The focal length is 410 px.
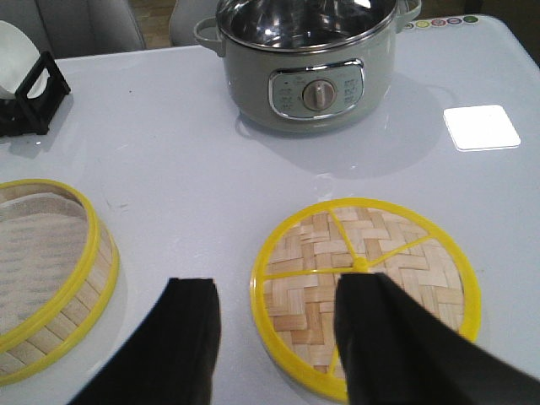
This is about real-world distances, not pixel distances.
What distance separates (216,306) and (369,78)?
47.8 centimetres

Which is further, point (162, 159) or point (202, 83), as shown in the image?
point (202, 83)

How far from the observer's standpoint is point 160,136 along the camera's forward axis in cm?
62.4

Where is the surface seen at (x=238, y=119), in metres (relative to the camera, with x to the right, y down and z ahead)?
(-0.044, -0.112, 0.632)

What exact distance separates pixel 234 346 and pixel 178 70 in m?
0.51

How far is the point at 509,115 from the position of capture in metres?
0.57

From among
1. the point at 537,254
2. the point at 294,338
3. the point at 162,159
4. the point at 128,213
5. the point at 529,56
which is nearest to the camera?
the point at 294,338

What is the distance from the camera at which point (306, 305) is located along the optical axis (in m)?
0.39

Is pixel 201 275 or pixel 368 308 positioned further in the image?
pixel 201 275

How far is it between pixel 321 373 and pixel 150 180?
13.29 inches

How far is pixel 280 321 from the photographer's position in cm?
39.2

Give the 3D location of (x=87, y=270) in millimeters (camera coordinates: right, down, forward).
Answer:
(-176, 76, 409)

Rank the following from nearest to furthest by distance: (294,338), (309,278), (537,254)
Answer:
(294,338), (309,278), (537,254)

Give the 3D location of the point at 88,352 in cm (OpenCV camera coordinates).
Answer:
(-17.7, 15.8, 41.4)

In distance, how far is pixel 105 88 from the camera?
0.72 meters

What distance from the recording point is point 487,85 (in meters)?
0.62

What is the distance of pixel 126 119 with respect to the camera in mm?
659

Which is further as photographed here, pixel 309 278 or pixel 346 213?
pixel 346 213

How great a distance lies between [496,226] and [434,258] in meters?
0.10

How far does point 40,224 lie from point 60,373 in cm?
17.4

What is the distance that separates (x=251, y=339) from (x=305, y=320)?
60mm

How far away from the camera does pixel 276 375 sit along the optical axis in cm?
38.2

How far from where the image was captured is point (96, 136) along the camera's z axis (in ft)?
2.10
